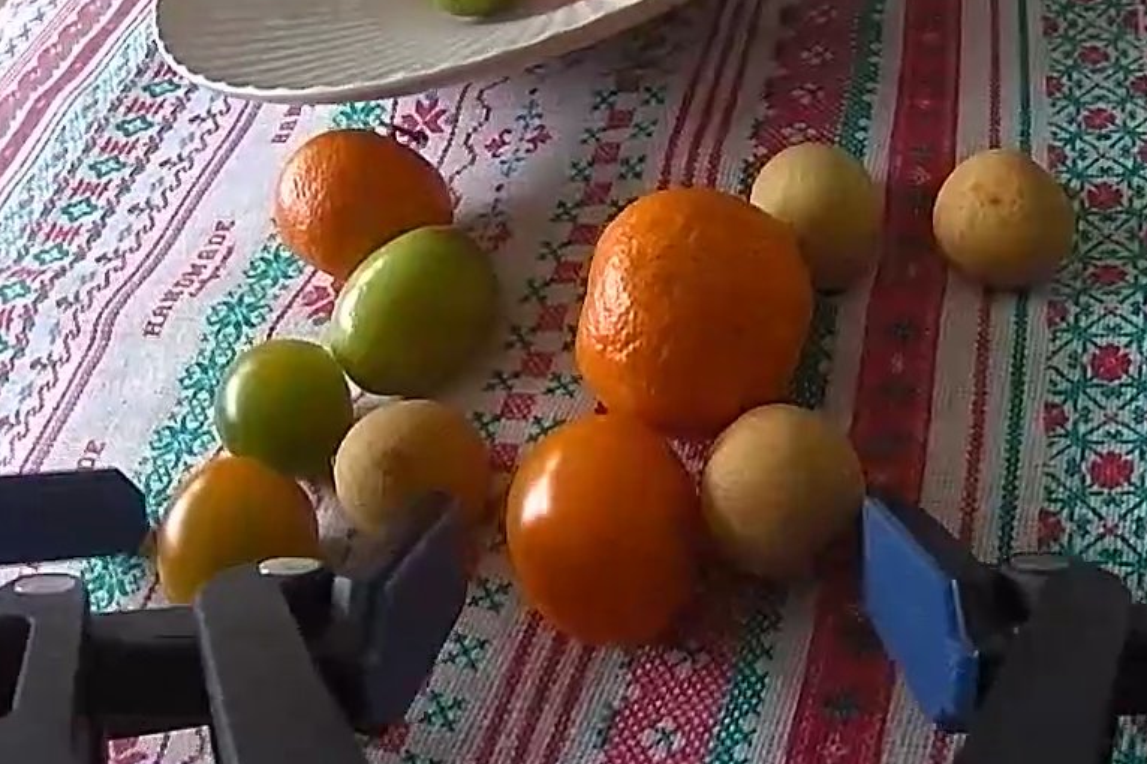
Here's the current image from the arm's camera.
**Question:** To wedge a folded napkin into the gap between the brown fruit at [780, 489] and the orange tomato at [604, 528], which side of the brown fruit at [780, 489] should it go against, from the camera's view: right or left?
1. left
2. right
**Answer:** 1

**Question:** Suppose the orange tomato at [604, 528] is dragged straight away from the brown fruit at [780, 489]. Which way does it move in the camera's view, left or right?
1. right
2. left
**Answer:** 2

